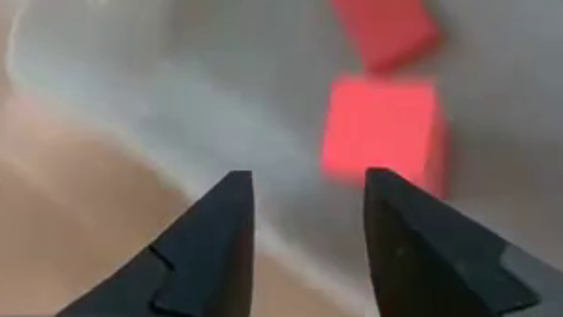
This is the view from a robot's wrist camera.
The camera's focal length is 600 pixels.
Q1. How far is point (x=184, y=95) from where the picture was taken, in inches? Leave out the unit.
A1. 10.3

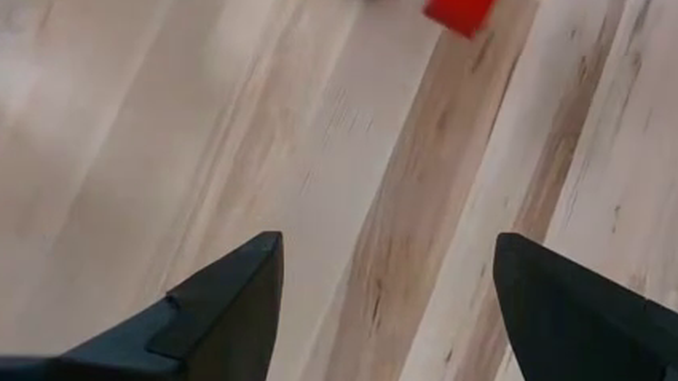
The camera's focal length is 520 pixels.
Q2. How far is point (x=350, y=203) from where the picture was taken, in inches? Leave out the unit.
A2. 9.9

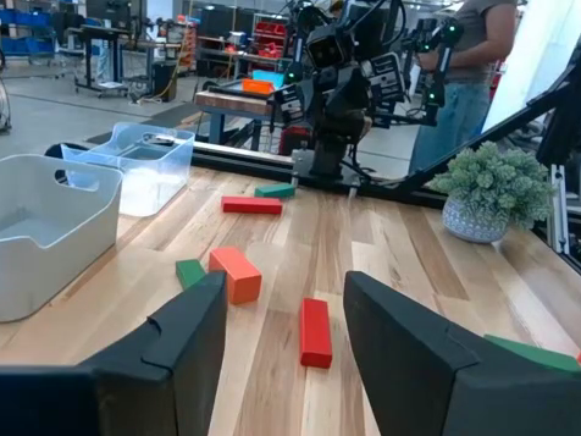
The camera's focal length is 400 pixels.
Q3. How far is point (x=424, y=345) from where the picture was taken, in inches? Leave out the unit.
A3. 2.8

